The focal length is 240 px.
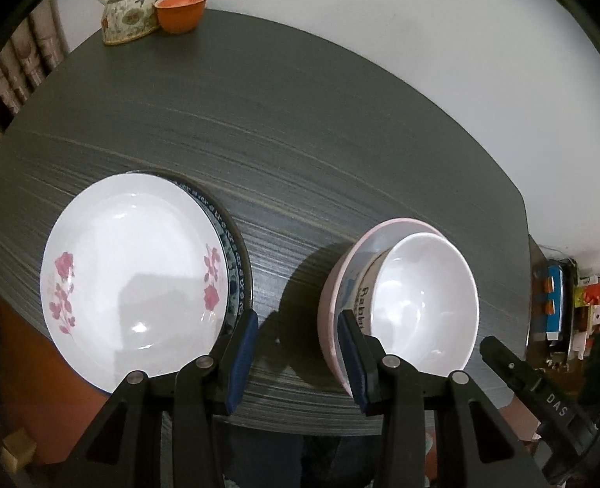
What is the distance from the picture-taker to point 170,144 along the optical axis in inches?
7.47

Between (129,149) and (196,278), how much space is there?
0.476 feet

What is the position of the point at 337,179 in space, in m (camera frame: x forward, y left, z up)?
(0.235, -0.038, 0.065)

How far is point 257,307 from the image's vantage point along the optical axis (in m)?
0.176

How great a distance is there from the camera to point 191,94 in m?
0.215

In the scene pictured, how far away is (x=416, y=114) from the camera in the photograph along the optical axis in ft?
1.141

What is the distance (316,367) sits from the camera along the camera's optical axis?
176 millimetres

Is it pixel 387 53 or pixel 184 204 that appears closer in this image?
pixel 184 204

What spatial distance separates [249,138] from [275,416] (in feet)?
0.811

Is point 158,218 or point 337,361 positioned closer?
point 337,361

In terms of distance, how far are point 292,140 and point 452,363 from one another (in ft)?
0.837

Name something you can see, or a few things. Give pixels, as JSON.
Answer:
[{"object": "floral teapot", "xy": [123, 21]}, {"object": "orange lidded cup", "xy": [180, 14]}]

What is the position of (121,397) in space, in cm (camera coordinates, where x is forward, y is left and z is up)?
(5.0, 5.7, -4.8)

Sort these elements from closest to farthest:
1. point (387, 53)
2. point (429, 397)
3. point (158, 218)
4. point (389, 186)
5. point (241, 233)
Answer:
point (429, 397), point (158, 218), point (241, 233), point (389, 186), point (387, 53)

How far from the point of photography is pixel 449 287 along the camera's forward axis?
175mm

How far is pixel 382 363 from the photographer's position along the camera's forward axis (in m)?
0.072

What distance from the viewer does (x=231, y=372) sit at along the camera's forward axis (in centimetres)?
7.1

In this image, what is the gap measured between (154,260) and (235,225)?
6.8 cm
